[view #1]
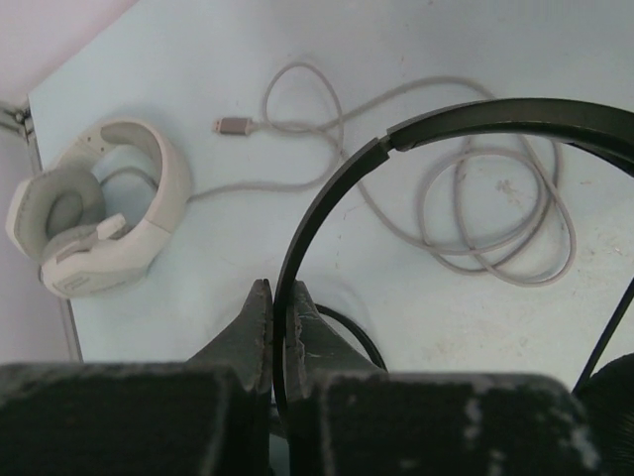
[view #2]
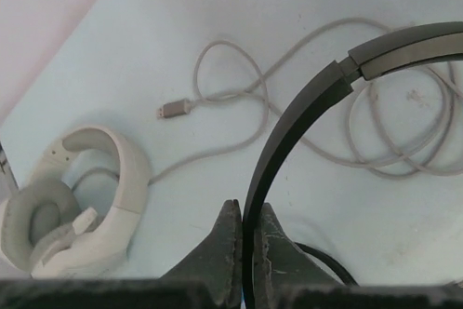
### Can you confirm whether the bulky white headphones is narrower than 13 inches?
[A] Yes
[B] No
[A]

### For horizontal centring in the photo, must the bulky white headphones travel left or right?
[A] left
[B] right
[B]

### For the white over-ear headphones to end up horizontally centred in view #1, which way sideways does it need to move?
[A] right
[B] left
[A]

